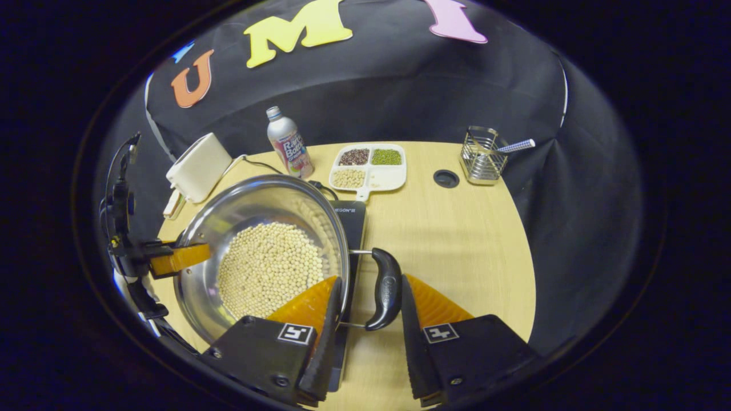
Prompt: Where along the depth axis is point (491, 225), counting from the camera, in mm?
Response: Roughly 263 millimetres

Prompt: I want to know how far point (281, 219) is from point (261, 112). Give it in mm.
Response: Roughly 539 millimetres

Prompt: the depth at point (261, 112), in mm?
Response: Roughly 492 millimetres

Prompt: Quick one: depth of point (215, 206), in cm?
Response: Roughly 21.6 centimetres

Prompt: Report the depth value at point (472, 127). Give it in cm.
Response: Roughly 28.7 centimetres

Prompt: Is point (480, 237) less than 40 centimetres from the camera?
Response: Yep

